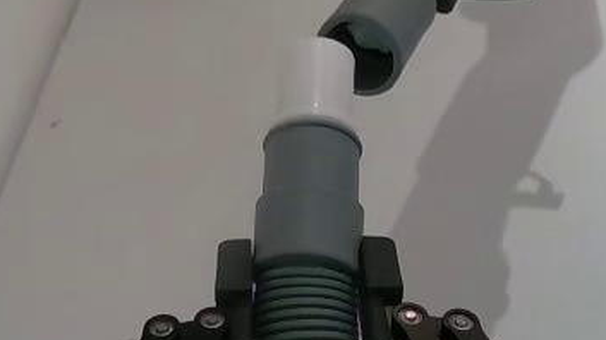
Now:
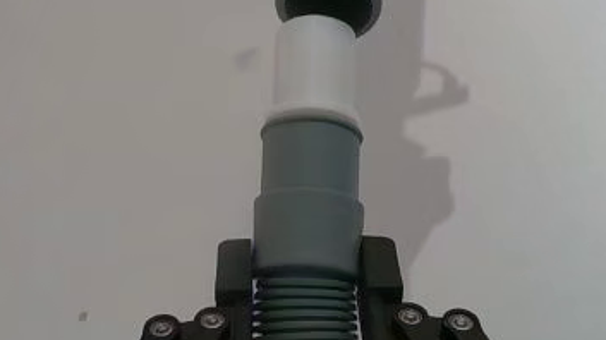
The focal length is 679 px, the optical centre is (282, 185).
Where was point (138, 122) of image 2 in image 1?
[213, 180]
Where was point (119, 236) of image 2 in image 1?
[176, 277]
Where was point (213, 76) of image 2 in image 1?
hidden
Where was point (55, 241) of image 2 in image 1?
[119, 272]
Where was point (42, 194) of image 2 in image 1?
[115, 230]
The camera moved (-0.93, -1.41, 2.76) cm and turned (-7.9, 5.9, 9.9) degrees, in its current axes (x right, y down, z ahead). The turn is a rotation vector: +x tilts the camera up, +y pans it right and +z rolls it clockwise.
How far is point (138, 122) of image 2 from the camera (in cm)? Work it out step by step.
In image 1: (213, 180)
Lens distortion: small
Without the rotation = (213, 180) rotated by (7.9, -5.9, -9.9) degrees = (133, 104)
Disparity in y = 104 - 122 = -18 px
Pixels from centre = 104 - 185 = -81 px
Depth = (focal length * move down - pixels from centre * move ahead) / disparity = (679 * (-1.41) - (-81) * 2.76) / (-18) = (-957.39 - (-223.56)) / (-18) = -733.83 / (-18) = 40.8 cm
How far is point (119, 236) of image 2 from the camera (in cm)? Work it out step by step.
In image 1: (176, 277)
Lens distortion: small
Without the rotation = (176, 277) rotated by (7.9, -5.9, -9.9) degrees = (114, 207)
Disparity in y = 207 - 236 = -29 px
Pixels from centre = 207 - 185 = 22 px
Depth = (focal length * move down - pixels from centre * move ahead) / disparity = (679 * (-1.41) - 22 * 2.76) / (-29) = (-957.39 - 60.72) / (-29) = -1018.11 / (-29) = 35.1 cm
